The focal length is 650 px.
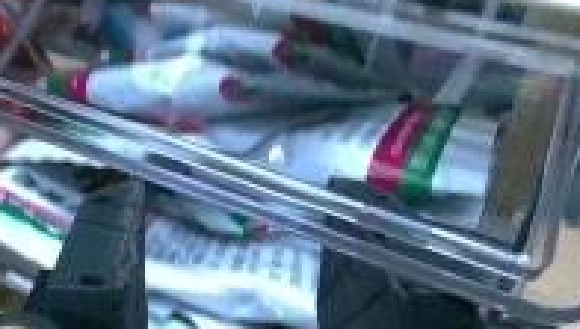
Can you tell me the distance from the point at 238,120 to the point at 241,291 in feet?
0.130

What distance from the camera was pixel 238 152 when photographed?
14.6 centimetres

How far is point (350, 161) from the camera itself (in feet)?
0.490

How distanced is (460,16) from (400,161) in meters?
0.033

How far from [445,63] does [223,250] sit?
69 millimetres

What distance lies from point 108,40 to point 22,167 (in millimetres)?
43

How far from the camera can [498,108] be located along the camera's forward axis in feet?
0.546

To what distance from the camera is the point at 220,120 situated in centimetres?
14.8

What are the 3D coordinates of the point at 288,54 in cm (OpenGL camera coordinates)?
(-0.1, 2.7, -16.4)

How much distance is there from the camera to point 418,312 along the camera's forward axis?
77 millimetres

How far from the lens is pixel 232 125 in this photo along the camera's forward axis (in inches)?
5.84

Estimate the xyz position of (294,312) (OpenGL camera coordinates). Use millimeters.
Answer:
(1, -30, -131)

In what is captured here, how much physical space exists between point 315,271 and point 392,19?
5.8 cm

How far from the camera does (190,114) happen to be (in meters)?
0.149

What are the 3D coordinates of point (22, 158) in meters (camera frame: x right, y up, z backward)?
(-0.072, 0.002, -0.166)

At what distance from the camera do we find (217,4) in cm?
17.5

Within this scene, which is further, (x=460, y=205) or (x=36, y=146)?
(x=36, y=146)

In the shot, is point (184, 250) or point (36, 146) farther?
point (36, 146)

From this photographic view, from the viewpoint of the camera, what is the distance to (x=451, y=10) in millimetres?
149

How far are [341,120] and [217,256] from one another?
0.045m
